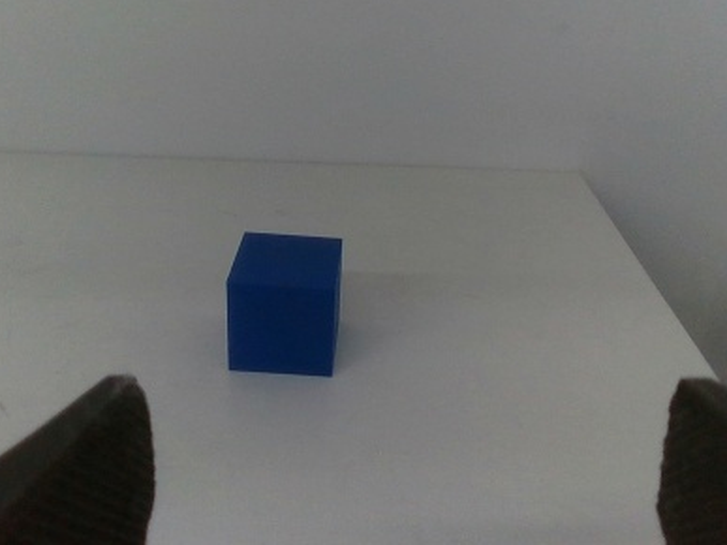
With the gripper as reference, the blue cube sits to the left.
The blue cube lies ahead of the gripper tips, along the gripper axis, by 25.5 centimetres.
